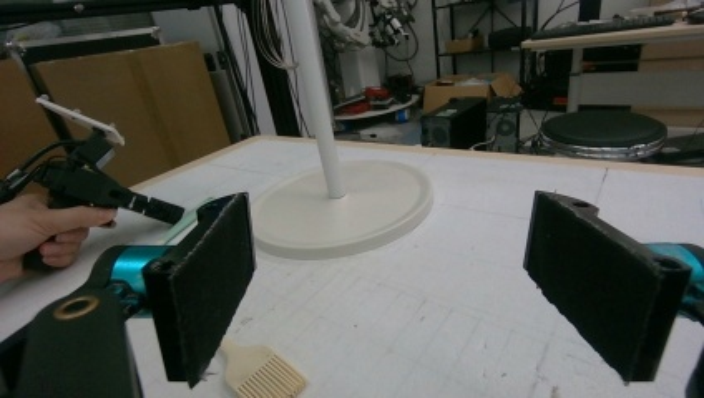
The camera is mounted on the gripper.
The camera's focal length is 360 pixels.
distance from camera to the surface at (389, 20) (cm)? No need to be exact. The camera is 310 cm from the surface at (389, 20).
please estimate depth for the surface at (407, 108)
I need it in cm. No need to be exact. About 322 cm.
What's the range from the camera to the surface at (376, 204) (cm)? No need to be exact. About 37 cm.
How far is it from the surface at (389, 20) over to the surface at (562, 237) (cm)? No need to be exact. Around 340 cm.
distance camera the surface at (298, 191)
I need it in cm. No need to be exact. Close to 44 cm.
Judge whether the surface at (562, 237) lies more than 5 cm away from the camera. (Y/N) Y
